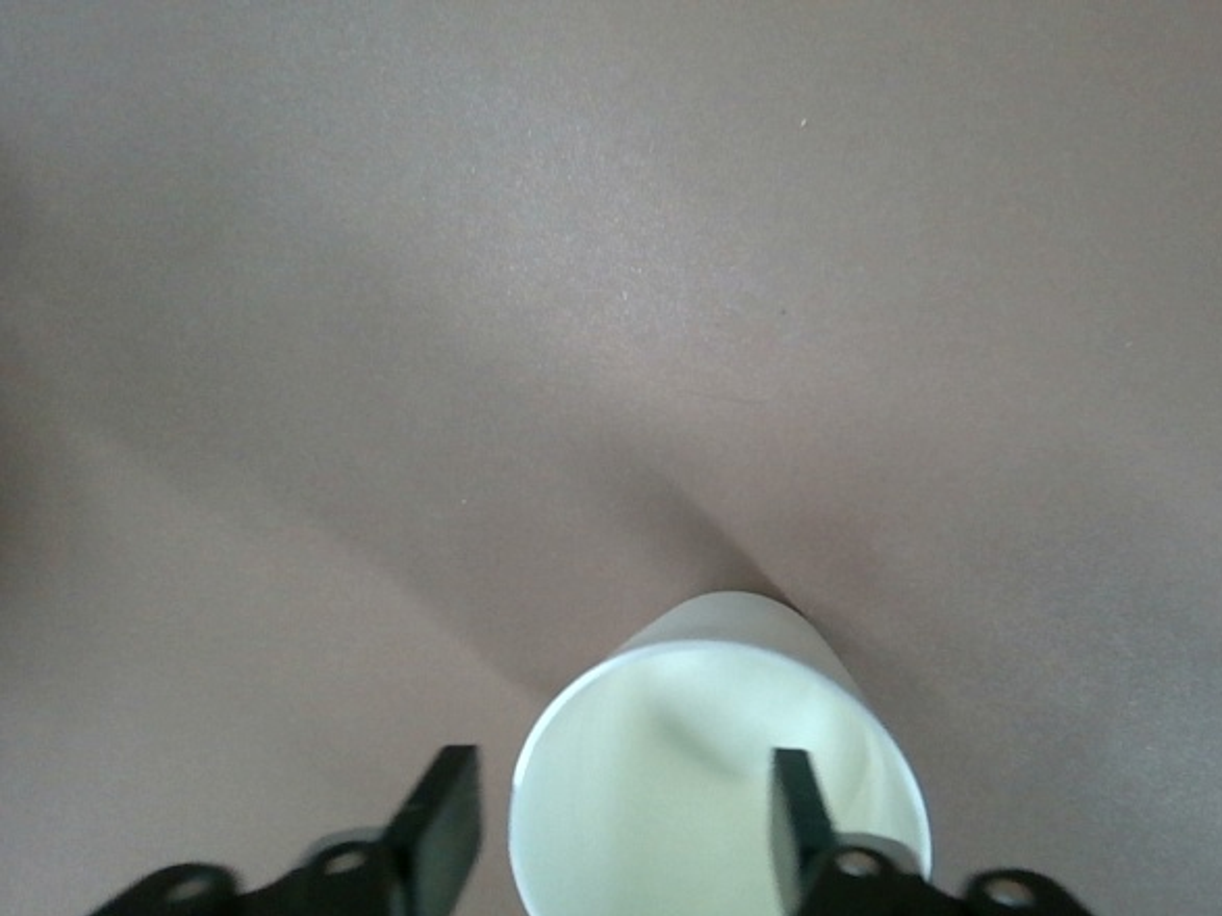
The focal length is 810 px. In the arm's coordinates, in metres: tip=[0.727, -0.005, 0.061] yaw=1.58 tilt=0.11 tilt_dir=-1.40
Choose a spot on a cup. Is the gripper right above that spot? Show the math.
Cup: at (640, 858)
Going straight down, the gripper lands at: (661, 702)
Error right in the image: about 0.000 m
Error up in the image: about -0.021 m
Image right, in the arm's axes = (cos(yaw), sin(yaw)) = (cos(1.58), sin(1.58)) = (-0.009, 1.000)
Image up, in the arm's axes = (-sin(yaw), cos(yaw)) = (-1.000, -0.009)
Move = error right * image right + error up * image up = 0.000 * (-0.009, 1.000) + (-0.021) * (-1.000, -0.009) = (0.021, 0.000) m
Target = tip + move = (0.727, -0.005) + (0.021, 0.000) = (0.748, -0.005) m
Distance to move = sqrt(0.021^2 + 0.000^2) = 0.021 m
Lined up (within 0.02 m)? 0.021 >= 0.02, so no
